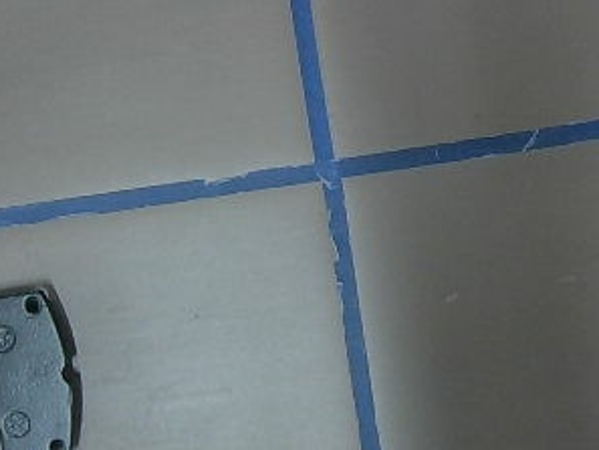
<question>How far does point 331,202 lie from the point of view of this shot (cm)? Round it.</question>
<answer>47 centimetres</answer>
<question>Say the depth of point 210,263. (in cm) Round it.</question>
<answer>48 centimetres</answer>
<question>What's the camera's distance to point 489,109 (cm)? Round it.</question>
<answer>46 centimetres</answer>
